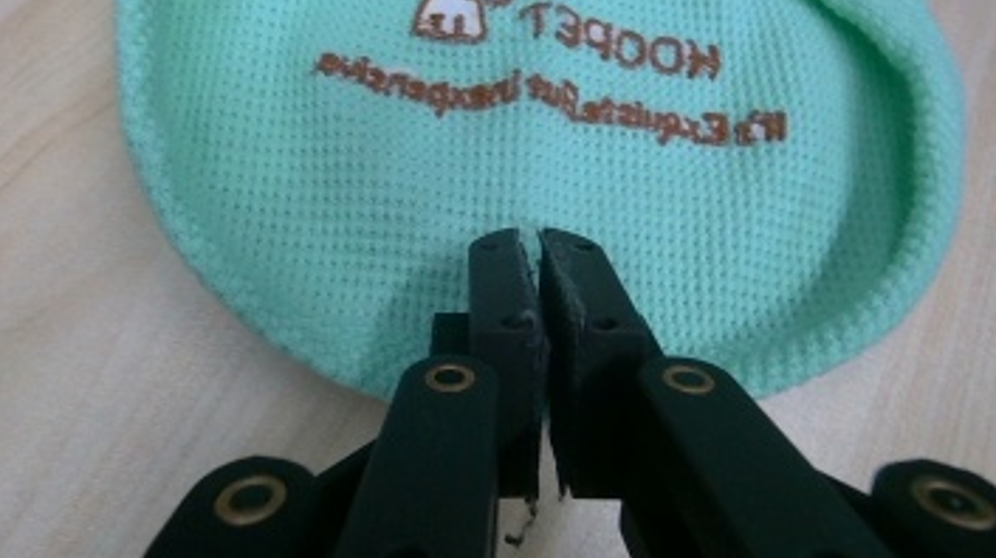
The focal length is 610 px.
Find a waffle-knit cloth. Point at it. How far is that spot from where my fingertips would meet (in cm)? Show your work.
Where the fingertips would meet: at (529, 283), depth ≈ 11.4 cm
Waffle-knit cloth: at (661, 85), depth ≈ 11.7 cm
Ahead = object depth - fingertip depth = 11.7 - 11.4 = 0.3 cm
Right of the fingertips ≈ 2.6 cm
Down from the fingertips ≈ -3.8 cm
Straight-line distance = √(ahead² + right² + down²) = √(0.3² + 2.6² + (-3.8)²) = 4.6 cm
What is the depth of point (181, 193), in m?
0.094
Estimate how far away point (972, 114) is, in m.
0.136
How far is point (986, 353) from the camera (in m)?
0.120
